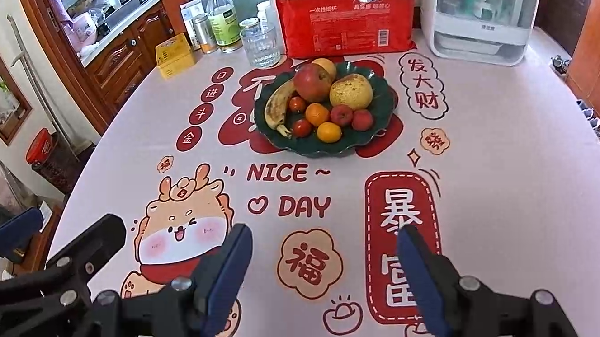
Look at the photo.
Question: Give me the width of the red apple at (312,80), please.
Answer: around 6.7cm

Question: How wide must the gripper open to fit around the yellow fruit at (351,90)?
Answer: around 6.7cm

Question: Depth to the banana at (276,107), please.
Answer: around 43.4cm

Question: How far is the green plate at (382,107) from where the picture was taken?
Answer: around 43.5cm

